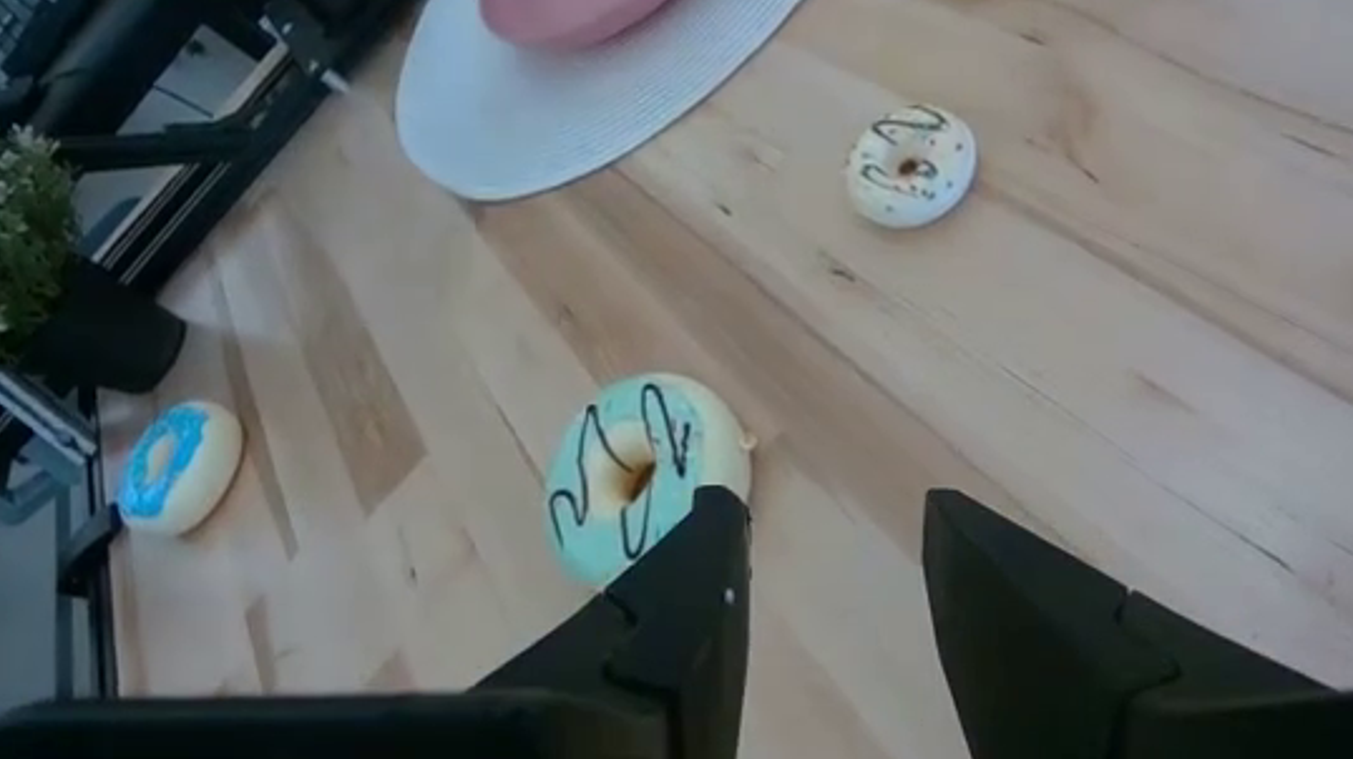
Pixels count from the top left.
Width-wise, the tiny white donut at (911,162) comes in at 49mm.
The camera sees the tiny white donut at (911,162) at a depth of 298mm.
